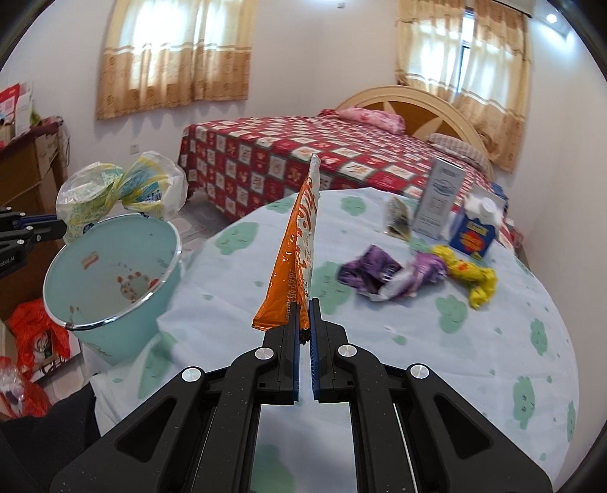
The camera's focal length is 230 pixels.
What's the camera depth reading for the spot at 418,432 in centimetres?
It's about 4.5 centimetres away.
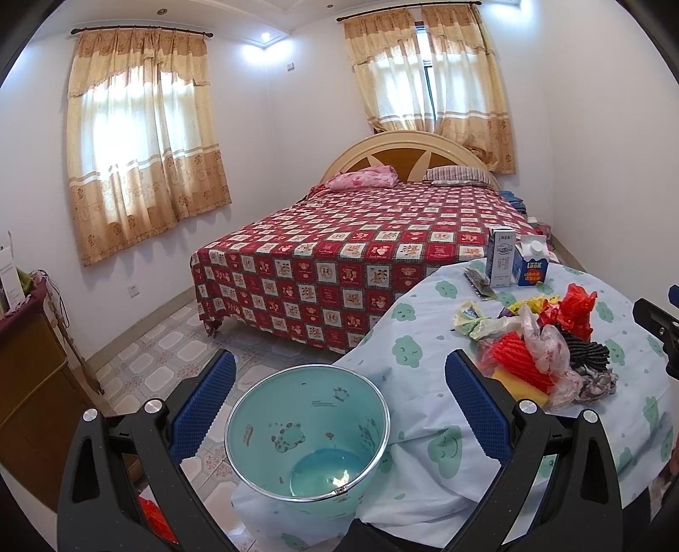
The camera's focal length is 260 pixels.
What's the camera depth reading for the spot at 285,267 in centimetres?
It's about 102.2 centimetres away.
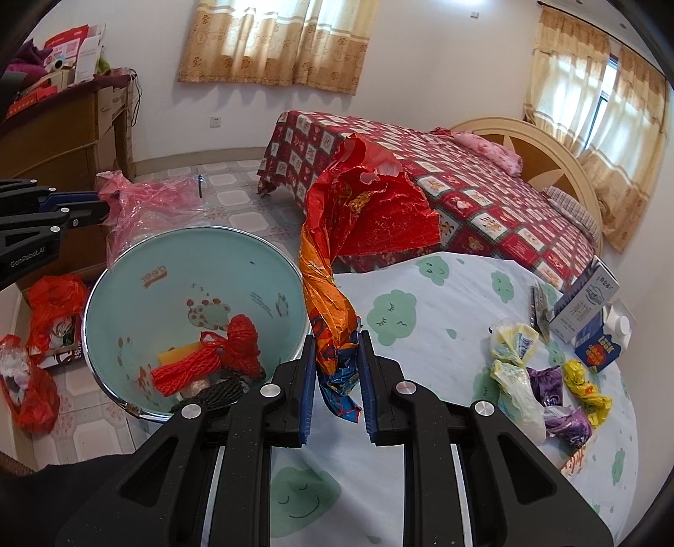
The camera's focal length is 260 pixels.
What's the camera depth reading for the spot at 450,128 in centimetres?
It's about 229.0 centimetres away.
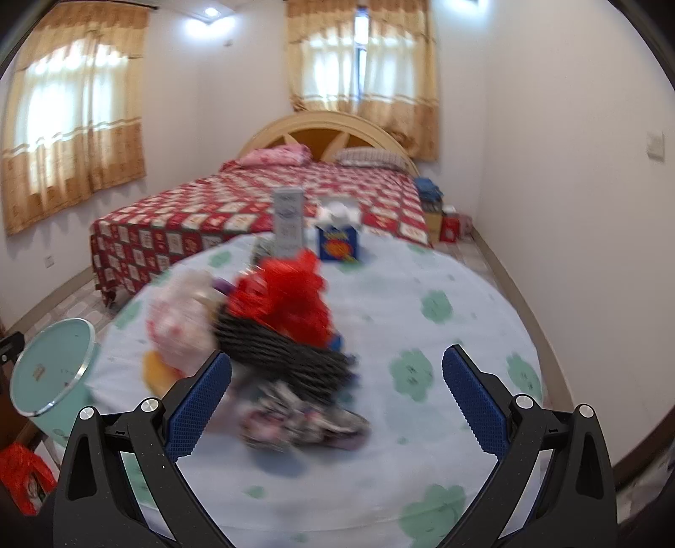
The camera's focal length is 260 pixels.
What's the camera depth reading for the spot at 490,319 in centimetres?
It's about 30.8 centimetres away.
